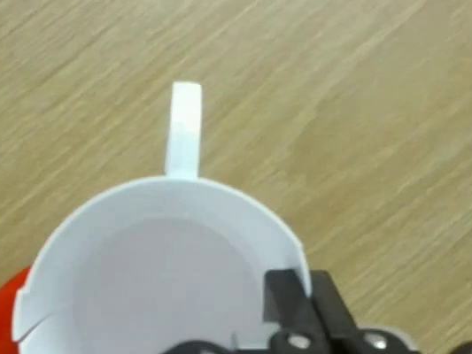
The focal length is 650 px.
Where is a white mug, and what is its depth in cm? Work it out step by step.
Location: (144, 280)
Endpoints: (13, 336), (240, 191)
Span in the image = √((240 − 13)² + (336 − 191)²) = 269 px
Physical span ≈ 7.3 cm
Distance from the camera = focal length × physical span ÷ span in the image = 650 × 7.3 ÷ 269 = 17.6 cm
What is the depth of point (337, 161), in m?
0.29
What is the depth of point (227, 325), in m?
0.18
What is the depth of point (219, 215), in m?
0.18
